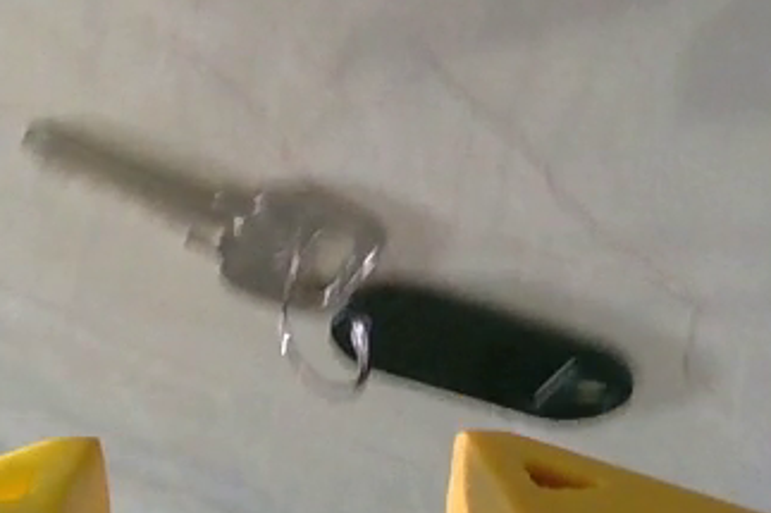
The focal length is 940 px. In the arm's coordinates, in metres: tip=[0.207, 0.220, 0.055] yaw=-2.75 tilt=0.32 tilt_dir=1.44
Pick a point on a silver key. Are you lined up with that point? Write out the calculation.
Silver key: at (297, 244)
Where the gripper would land: (328, 170)
Gap right in the picture ≈ -0.005 m
Gap up in the picture ≈ -0.016 m
Picture right, in the arm's axes = (cos(yaw), sin(yaw)) = (cos(-2.75), sin(-2.75)) = (-0.924, -0.382)
Picture up, in the arm's axes = (-sin(yaw), cos(yaw)) = (0.382, -0.924)
Move = gap right × picture right + gap up × picture up = -0.005 × (-0.924, -0.382) + (-0.016) × (0.382, -0.924) = (-0.001, 0.017) m
Target = tip + move = (0.207, 0.220) + (-0.001, 0.017) = (0.206, 0.237) m
Distance to move = √((-0.001)² + 0.017²) = 0.017 m
Lined up (within 0.02 m)? 0.017 < 0.02, so yes
